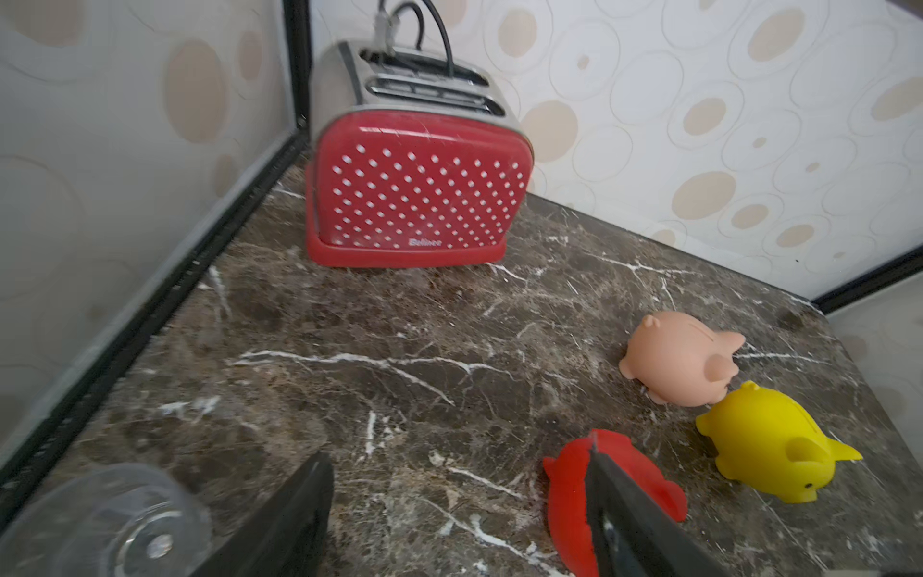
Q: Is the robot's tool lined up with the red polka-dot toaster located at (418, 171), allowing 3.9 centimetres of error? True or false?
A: False.
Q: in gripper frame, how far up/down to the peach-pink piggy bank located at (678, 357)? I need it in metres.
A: Down 0.159 metres.
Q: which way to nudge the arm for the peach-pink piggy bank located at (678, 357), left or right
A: Right.
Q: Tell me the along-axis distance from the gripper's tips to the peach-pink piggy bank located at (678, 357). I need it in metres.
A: 0.251 metres.
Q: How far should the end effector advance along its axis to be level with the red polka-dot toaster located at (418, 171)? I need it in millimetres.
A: 283 millimetres.
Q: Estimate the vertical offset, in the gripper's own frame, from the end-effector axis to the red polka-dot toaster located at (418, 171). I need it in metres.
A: Up 0.039 metres.
